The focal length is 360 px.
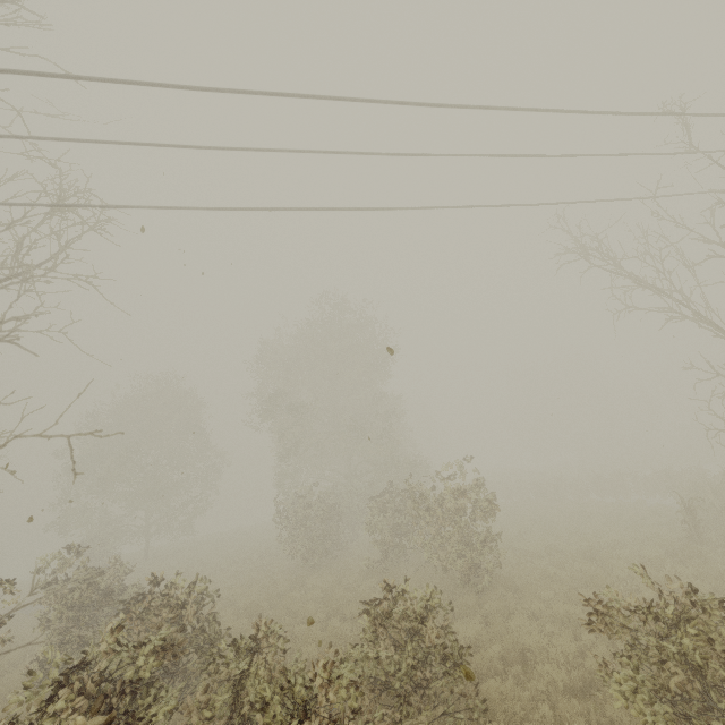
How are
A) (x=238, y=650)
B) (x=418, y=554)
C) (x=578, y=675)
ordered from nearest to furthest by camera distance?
(x=238, y=650) → (x=578, y=675) → (x=418, y=554)

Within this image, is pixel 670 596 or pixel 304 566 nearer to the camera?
pixel 670 596

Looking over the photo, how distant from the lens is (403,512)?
17172mm

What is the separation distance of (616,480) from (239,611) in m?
25.0

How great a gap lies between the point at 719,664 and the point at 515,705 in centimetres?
326

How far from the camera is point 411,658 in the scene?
576cm

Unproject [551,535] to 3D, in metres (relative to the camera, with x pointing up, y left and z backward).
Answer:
(-7.92, -8.65, -16.62)

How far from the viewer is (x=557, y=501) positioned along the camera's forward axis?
85.0 feet

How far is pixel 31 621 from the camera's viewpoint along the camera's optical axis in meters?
16.8

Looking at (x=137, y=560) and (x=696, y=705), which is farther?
(x=137, y=560)

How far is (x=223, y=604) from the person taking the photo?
49.3ft

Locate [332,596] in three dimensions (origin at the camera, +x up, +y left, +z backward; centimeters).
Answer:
(-853, 109, -1322)

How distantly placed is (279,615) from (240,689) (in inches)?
337

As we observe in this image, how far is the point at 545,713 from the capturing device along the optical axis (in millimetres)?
6121

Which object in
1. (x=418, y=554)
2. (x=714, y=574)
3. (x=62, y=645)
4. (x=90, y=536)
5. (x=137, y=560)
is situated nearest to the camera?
(x=62, y=645)

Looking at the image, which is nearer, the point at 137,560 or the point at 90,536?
the point at 90,536

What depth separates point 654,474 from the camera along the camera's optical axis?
2302 cm

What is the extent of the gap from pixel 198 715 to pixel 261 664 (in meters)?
0.99

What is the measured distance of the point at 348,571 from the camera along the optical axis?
15.9 metres
